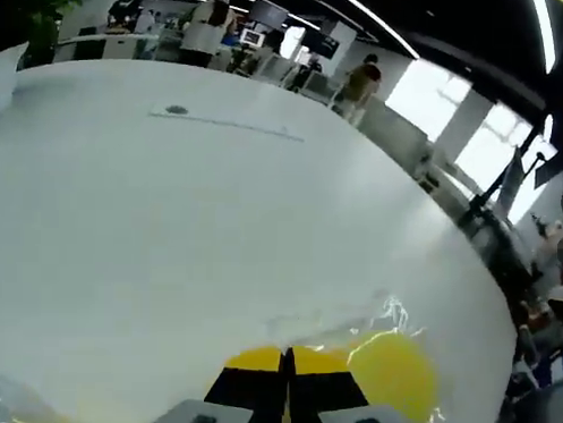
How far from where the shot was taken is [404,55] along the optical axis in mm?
4270

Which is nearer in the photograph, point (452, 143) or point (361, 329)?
point (361, 329)

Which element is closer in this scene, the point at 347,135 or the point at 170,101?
the point at 170,101

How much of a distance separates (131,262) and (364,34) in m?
6.860

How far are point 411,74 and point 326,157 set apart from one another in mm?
5622

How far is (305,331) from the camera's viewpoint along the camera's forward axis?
0.149 m

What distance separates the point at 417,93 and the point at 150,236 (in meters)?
5.665

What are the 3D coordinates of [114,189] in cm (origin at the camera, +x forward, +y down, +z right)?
(17.1, -2.2, -14.4)

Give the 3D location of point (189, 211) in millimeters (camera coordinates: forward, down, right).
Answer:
(191, -1, -77)

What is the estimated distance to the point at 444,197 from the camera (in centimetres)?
171.9

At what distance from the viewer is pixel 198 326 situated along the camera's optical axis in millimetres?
123

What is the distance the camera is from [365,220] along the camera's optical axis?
0.310 m

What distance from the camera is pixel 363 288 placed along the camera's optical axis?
8.14 inches

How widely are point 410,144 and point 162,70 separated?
1.309 m

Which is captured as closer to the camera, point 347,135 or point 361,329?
point 361,329

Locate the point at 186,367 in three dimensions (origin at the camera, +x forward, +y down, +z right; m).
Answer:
(0.101, 0.082, -0.052)

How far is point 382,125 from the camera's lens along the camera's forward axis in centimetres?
123.1

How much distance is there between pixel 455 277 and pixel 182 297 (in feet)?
1.343

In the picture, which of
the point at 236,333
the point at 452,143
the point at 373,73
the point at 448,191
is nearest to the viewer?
the point at 236,333

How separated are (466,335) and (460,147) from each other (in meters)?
4.736

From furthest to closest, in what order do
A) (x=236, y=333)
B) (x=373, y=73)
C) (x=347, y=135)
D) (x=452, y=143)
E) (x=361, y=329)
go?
(x=452, y=143) → (x=373, y=73) → (x=347, y=135) → (x=361, y=329) → (x=236, y=333)

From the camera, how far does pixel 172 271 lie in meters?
0.143

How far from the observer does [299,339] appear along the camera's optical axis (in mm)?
143
